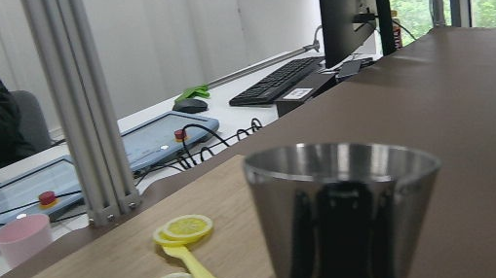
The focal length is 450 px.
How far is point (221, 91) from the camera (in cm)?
150.4
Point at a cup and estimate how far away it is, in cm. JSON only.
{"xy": [340, 207], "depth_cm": 14.6}
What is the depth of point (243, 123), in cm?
117.3
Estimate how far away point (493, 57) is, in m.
1.09
